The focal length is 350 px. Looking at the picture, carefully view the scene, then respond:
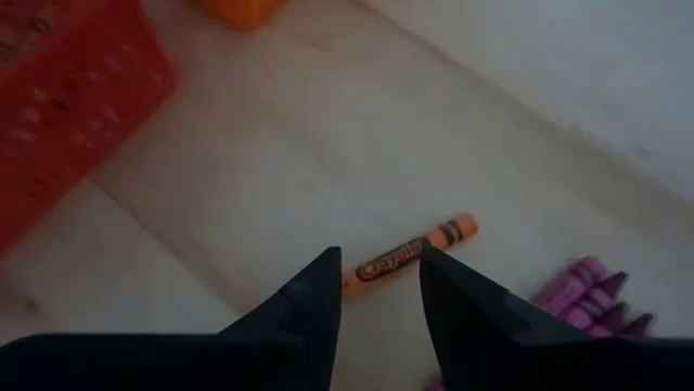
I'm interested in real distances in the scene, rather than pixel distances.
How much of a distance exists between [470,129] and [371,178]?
0.155 ft

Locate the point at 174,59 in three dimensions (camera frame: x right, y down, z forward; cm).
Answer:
(-8.3, -6.5, 16.5)

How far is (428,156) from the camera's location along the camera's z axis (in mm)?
147

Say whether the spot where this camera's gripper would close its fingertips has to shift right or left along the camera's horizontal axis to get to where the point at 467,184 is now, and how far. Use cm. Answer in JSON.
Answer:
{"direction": "right", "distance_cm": 3.7}

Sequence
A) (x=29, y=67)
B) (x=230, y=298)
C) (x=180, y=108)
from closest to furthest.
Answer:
(x=29, y=67) → (x=230, y=298) → (x=180, y=108)

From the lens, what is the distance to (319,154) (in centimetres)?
14.9

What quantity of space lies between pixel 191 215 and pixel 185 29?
0.304 ft

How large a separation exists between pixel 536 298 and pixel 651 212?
59 millimetres

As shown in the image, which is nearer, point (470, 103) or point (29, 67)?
point (29, 67)

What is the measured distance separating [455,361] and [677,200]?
0.408ft

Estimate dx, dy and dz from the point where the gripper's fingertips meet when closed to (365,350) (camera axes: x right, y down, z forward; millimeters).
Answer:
(-5, 38, 20)

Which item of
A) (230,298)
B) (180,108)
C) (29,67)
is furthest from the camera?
(180,108)

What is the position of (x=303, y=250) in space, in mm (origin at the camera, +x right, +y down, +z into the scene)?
(-19, 21, 139)

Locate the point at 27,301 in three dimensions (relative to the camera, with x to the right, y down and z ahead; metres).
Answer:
(-0.129, 0.042, 0.139)

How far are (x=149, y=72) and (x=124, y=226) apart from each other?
0.208 ft

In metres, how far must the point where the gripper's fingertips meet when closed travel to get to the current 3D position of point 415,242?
0.03

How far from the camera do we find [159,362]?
0.117ft

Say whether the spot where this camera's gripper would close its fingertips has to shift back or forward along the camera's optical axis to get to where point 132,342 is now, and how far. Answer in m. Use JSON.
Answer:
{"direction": "back", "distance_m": 0.074}

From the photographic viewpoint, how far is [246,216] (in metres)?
0.14

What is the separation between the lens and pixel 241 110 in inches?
6.17

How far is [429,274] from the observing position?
0.10 m

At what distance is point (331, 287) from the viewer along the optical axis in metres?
0.08

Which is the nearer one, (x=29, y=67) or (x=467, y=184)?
(x=29, y=67)

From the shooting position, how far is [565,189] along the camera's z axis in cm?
14.1

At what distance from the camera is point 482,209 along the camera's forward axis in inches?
5.54

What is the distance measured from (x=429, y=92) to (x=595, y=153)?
2.88 inches
